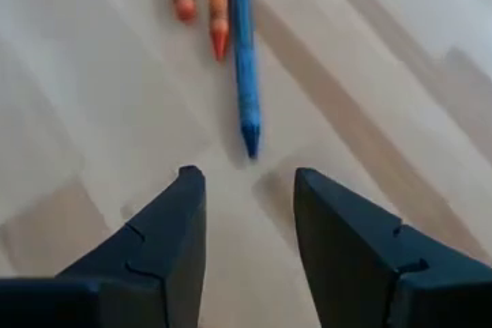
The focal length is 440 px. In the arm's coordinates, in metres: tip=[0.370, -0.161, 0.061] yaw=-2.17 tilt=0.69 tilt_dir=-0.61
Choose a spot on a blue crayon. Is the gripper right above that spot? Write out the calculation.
Blue crayon: pixel (243, 49)
Where the gripper would land: (241, 212)
Gap right in the picture ≈ 0.002 m
Gap up in the picture ≈ 0.067 m
Picture right, in the arm's axes = (cos(yaw), sin(yaw)) = (cos(-2.17), sin(-2.17)) = (-0.564, -0.826)
Picture up, in the arm's axes = (-sin(yaw), cos(yaw)) = (0.826, -0.564)
Move = gap right · picture right + gap up · picture up = 0.002 · (-0.564, -0.826) + 0.067 · (0.826, -0.564) = (0.054, -0.039) m
Target = tip + move = (0.370, -0.161) + (0.054, -0.039) = (0.424, -0.200) m
Length of the move = √(0.054² + (-0.039)²) = 0.067 m
Lined up (within 0.02 m)? 0.067 ≥ 0.02, so no
